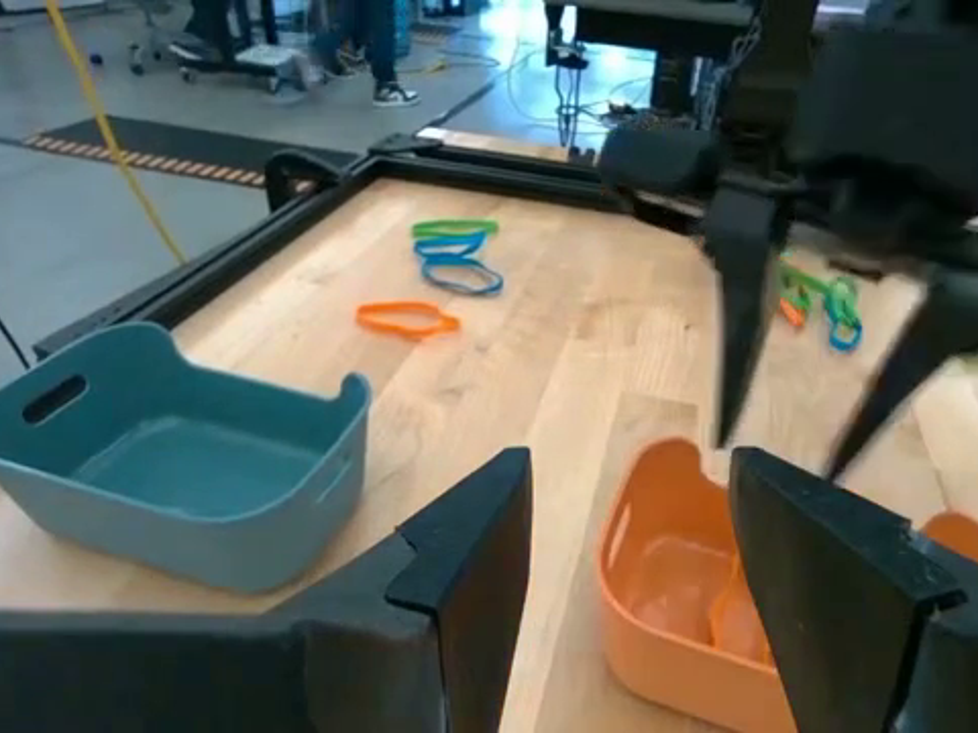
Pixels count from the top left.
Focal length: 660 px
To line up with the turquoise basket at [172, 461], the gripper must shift left.
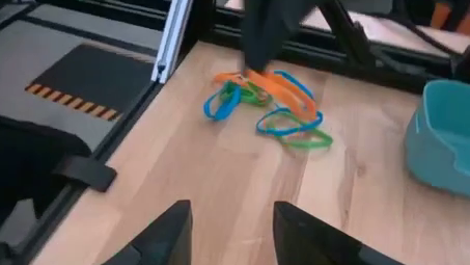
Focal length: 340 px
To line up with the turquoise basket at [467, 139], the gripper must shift right.
